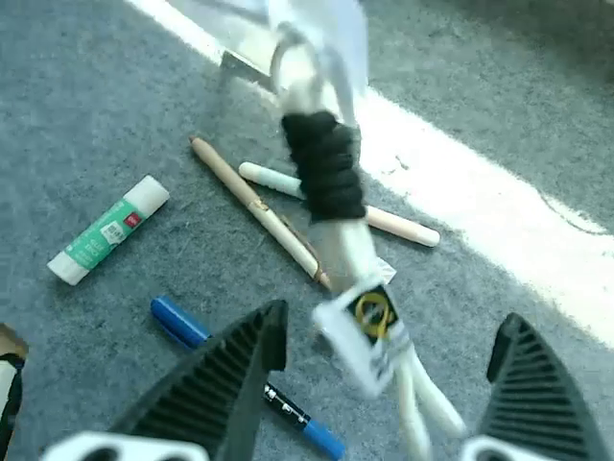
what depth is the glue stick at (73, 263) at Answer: 252 mm
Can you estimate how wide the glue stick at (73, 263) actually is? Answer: 18 mm
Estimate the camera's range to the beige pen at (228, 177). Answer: 289 mm
